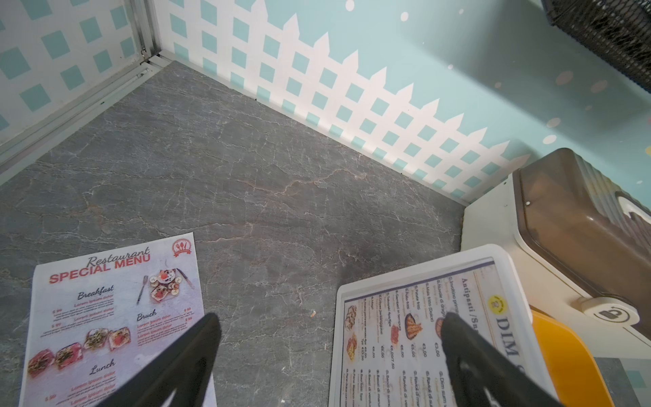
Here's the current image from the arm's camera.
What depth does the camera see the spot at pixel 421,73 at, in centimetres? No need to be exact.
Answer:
42
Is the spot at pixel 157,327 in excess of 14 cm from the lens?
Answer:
Yes
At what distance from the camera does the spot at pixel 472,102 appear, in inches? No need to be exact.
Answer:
17
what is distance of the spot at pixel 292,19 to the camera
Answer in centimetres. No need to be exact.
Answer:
40
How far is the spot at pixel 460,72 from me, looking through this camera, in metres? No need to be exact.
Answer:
0.41
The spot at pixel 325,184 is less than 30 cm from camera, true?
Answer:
No
